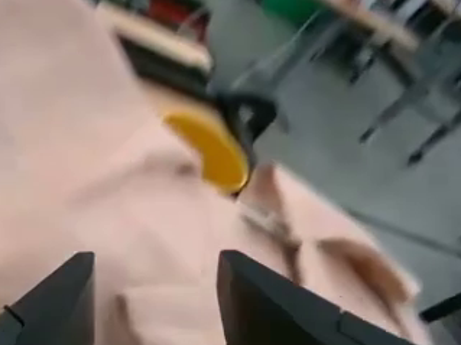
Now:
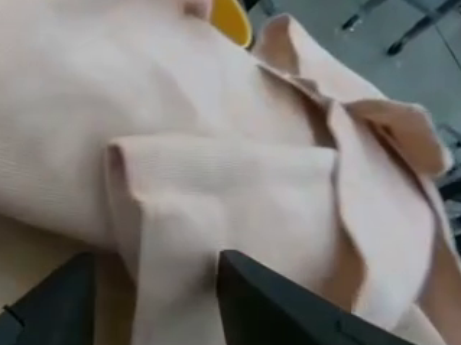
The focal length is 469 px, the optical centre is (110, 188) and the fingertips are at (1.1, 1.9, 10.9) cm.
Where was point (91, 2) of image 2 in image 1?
[101, 189]
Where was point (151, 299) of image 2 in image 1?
out of view
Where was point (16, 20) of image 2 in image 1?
[44, 214]
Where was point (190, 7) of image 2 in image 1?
[183, 168]
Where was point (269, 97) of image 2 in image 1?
[249, 241]
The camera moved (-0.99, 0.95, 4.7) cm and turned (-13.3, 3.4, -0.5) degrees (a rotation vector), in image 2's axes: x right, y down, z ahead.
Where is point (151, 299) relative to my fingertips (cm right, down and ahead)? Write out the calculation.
Match in image 1: out of view, so can't triangulate
Depth ≈ 9.7 cm
Right of the camera = (x - centre x) × depth / focal length = (151 - 110) × 9.7 / 469 = 0.8 cm
Down from the camera = (y - centre y) × depth / focal length = (299 - 188) × 9.7 / 469 = 2.3 cm
Offset = (right, down, depth) - fingertips = (0.8, 2.3, 9.7) - (1.1, 1.9, 10.9) = (-0.3, 0.4, -1.2) cm
Between the fingers? yes
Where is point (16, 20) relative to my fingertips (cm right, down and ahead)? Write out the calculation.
Match in image 1: (44, 214)
Lens distortion: small
With the camera's turn undone = (44, 214) rotated by (13.3, -3.4, 0.5) degrees = (14, 103)
Disparity in y = 103 - 20 = 83 px
Pixels from centre = 103 - 188 = -85 px
Depth = (focal length × move down - pixels from centre × move ahead) / disparity = (469 × 0.95 - (-85) × 4.7) / 83 = (445.55 - (-399.5)) / 83 = 845.05 / 83 = 10.2 cm
Right of the camera = (x - centre x) × depth / focal length = (16 - 110) × 10.2 / 469 = -2.0 cm
Down from the camera = (y - centre y) × depth / focal length = (20 - 188) × 10.2 / 469 = -3.7 cm
Offset = (right, down, depth) - fingertips = (-2.0, -3.7, 10.2) - (1.1, 1.9, 10.9) = (-3.1, -5.6, -0.7) cm
Between the fingers? no
